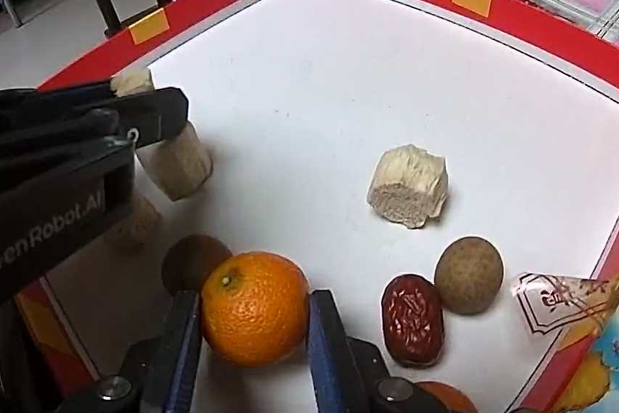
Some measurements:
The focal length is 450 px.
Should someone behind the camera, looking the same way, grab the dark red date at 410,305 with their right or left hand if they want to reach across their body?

Left

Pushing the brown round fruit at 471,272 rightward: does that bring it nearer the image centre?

No

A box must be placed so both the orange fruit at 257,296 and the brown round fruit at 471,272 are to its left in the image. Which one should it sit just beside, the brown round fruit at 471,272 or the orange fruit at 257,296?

The brown round fruit

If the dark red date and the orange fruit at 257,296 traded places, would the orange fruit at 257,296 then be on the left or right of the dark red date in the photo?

Right

